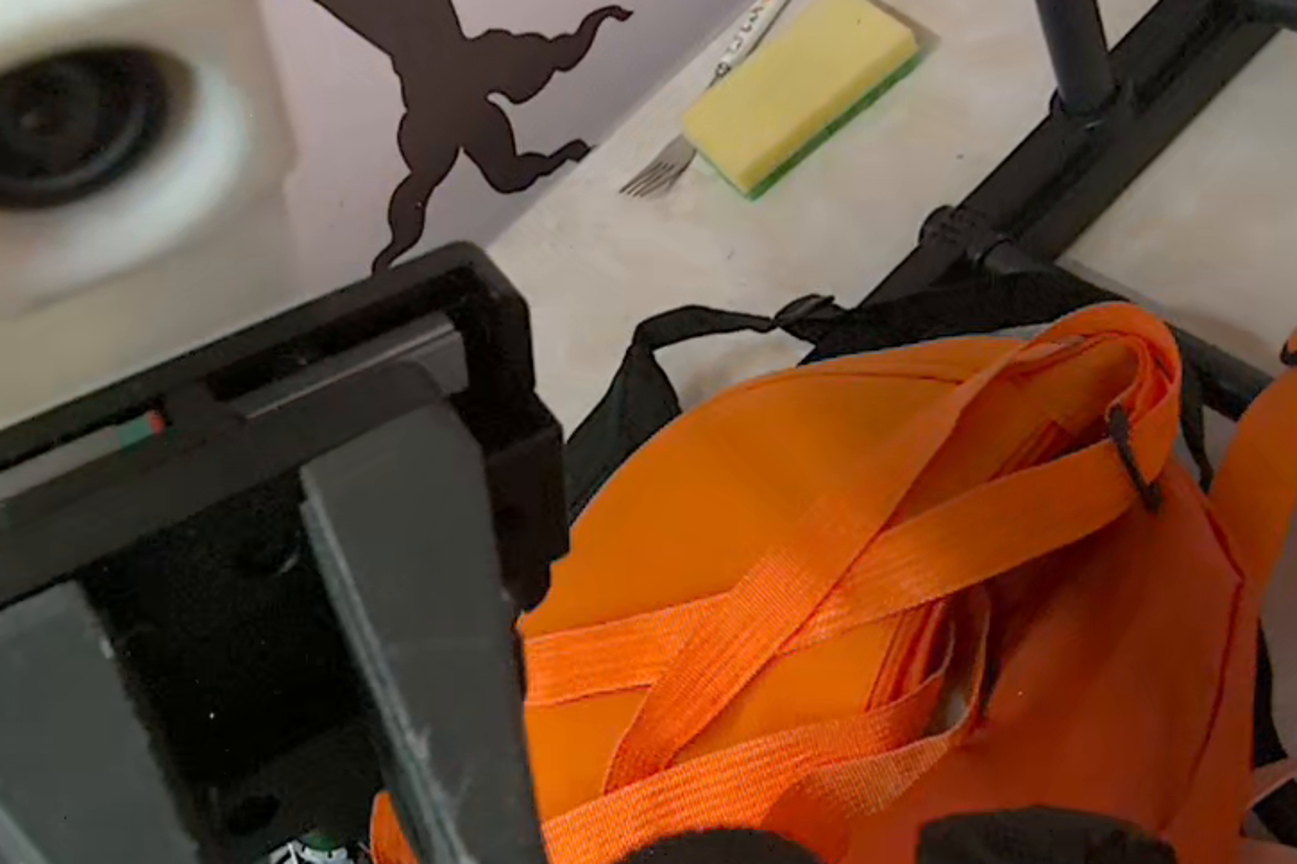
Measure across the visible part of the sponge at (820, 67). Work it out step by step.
Physical size ≈ 11.9 cm
Edges: (708, 161), (887, 13)
Apparent size = sqrt((887 - 708)^2 + (161 - 13)^2) = 232 px
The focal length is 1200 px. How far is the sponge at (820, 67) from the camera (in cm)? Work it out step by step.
Distance = focal length * physical size / apparent size = 1200 * 11.9 / 232 = 61.6 cm
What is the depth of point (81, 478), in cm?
14.5
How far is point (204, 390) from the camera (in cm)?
15.3
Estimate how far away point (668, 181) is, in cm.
68.9
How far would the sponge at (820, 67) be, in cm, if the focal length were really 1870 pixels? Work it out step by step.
Distance = focal length * physical size / apparent size = 1870 * 11.9 / 232 = 95.9 cm
